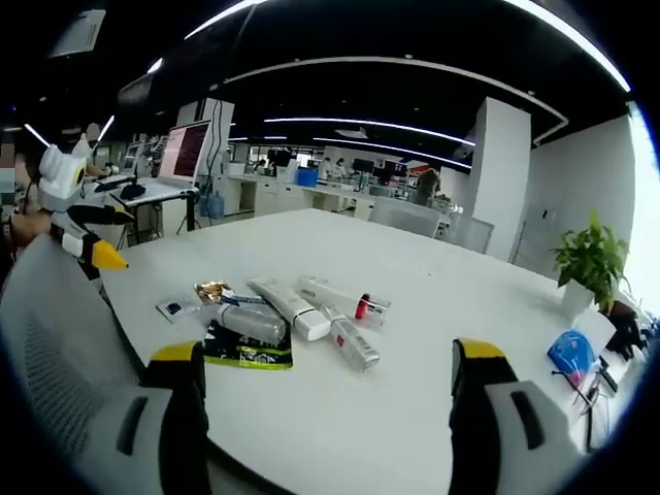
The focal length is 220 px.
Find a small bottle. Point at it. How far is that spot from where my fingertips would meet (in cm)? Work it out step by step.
Where the fingertips would meet: at (346, 335), depth ~ 12.8 cm
Small bottle: at (356, 350), depth ~ 24.2 cm
Forward = object depth - fingertip depth = 24.2 - 12.8 = 11.4 cm
Right of the fingertips ~ 2.3 cm
Down from the fingertips ~ 6.9 cm
Straight-line distance = sqrt(forward**2 + right**2 + down**2) = sqrt(11.4**2 + 2.3**2 + 6.9**2) = 13.5 cm
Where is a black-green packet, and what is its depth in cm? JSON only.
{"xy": [228, 348], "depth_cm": 23.1}
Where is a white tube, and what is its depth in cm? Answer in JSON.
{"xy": [310, 324], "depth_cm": 27.2}
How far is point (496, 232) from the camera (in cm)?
205.0
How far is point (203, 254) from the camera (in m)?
0.47
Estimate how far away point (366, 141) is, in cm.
479.1
